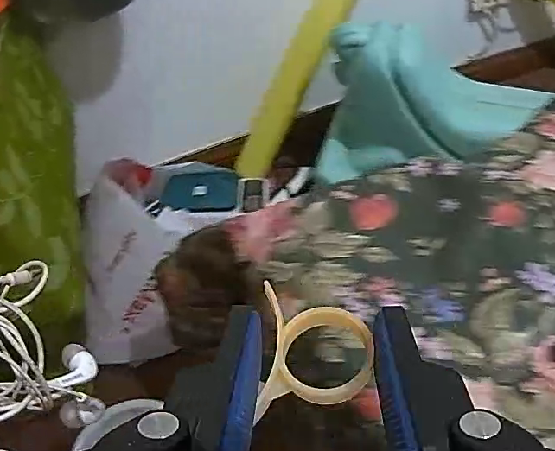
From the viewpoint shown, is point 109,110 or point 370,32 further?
point 109,110

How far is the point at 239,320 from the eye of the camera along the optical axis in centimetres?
11.4

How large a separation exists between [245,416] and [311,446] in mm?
265

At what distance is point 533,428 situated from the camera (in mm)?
232

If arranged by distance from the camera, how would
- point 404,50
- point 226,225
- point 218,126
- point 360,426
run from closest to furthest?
point 360,426 → point 226,225 → point 404,50 → point 218,126

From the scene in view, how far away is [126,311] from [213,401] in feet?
2.48

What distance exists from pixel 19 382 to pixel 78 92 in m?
0.79

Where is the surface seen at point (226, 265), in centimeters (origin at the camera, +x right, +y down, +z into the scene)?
(-3.8, 3.0, 39.5)

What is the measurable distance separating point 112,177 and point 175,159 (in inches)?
11.16

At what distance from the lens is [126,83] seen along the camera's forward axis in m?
0.89

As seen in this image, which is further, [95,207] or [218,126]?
[218,126]

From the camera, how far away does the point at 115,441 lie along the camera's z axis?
7.6 cm

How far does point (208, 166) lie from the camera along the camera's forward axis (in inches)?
39.86

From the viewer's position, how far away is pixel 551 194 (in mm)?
309

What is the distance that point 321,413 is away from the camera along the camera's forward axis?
30.2cm

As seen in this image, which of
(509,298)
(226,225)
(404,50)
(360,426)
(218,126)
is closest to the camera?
(360,426)

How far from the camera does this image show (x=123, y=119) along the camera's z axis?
3.085 feet

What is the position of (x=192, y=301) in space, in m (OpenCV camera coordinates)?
(-0.076, 0.067, 0.467)

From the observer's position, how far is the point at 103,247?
77.1 centimetres

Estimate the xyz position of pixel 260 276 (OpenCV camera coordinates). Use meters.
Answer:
(-0.011, 0.032, 0.335)

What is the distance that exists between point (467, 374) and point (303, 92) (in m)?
0.76

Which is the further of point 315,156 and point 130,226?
point 315,156

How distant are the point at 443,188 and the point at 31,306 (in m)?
0.41
